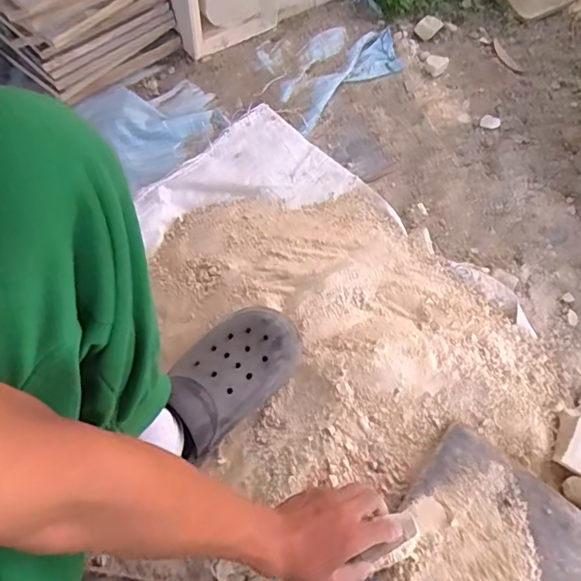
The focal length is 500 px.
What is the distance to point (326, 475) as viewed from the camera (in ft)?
2.025

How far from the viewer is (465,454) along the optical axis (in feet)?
2.015

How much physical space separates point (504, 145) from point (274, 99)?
17.65 inches

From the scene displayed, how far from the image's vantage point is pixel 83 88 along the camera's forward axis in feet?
2.916

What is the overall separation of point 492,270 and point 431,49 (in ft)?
1.873

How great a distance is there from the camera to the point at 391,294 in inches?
27.52

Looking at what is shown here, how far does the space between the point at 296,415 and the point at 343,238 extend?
10.84 inches

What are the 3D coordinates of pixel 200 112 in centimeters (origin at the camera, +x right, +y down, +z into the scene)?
(-16.3, -32.3, 88.1)

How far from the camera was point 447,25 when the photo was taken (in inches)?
41.82

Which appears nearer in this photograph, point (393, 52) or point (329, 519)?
point (329, 519)

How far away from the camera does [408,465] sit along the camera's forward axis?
0.622 meters

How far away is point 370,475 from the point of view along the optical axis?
0.618m

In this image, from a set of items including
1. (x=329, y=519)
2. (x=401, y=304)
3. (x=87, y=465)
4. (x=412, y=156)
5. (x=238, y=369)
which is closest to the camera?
(x=87, y=465)

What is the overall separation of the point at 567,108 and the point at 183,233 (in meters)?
0.808

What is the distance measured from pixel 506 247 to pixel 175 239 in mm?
542

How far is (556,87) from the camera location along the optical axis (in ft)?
3.288

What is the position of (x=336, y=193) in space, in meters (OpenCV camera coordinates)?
(0.079, -0.167, 0.842)

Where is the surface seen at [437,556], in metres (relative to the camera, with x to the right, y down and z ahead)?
(0.159, 0.286, 0.558)

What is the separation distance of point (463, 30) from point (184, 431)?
1038mm

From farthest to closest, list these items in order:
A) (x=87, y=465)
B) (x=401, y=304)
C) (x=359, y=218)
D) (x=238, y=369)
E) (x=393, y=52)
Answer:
(x=393, y=52), (x=359, y=218), (x=401, y=304), (x=238, y=369), (x=87, y=465)

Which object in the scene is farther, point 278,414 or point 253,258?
point 253,258

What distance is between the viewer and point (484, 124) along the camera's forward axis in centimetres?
93.6

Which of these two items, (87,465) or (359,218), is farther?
(359,218)
